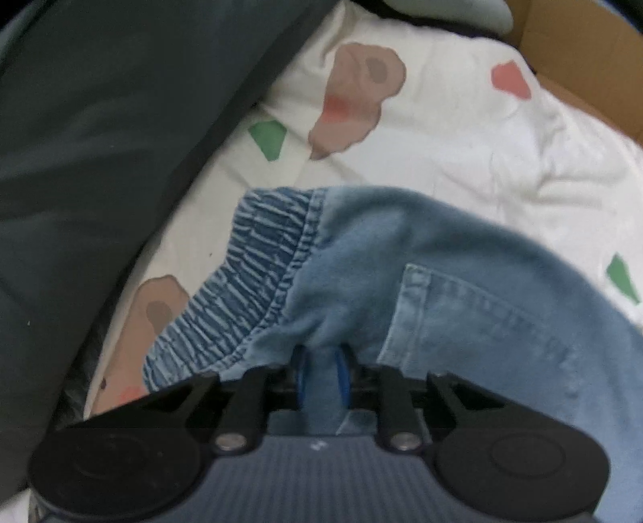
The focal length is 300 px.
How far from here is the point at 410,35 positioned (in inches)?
8.59

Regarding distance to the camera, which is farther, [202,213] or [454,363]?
[202,213]

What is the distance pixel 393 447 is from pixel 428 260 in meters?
0.100

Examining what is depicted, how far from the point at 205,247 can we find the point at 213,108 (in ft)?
0.358

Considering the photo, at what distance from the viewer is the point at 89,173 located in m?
0.140

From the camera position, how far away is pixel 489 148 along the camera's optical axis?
201 millimetres

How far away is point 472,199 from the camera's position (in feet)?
0.635

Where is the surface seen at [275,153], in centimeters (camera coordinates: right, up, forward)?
(-3.8, 11.0, 23.3)

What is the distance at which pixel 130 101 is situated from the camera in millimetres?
137

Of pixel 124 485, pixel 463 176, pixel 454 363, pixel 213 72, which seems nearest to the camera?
pixel 124 485

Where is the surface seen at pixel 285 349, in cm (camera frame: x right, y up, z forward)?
(-1.7, -3.2, 14.0)

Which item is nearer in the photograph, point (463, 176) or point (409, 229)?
point (409, 229)

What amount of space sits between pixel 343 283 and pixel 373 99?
18.3cm

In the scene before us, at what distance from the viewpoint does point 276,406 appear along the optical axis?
0.308 feet

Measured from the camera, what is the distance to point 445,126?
20.9cm

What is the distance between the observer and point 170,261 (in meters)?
0.215

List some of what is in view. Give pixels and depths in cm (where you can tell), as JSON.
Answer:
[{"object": "cream bear-print bedsheet", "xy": [443, 141], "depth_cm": 20.9}, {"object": "cardboard", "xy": [582, 60]}, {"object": "back pocket", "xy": [462, 321], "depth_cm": 13.4}]

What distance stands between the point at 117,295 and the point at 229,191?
131mm
